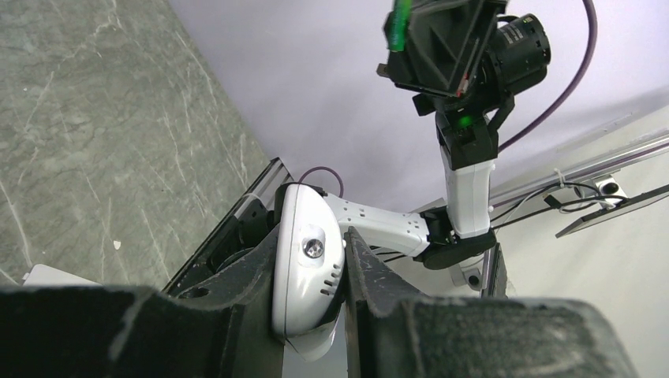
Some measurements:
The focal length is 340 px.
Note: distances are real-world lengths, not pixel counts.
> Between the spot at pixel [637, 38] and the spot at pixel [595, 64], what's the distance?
7.5 cm
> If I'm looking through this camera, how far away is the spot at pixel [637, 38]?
64.4 cm
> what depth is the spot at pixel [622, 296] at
104.0 cm
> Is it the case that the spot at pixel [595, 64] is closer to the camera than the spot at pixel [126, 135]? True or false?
False
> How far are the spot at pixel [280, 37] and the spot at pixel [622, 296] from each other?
123.6 cm
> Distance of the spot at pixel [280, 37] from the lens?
68.3 cm
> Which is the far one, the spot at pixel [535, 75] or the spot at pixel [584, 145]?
The spot at pixel [584, 145]
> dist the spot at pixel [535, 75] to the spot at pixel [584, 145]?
53.7 cm
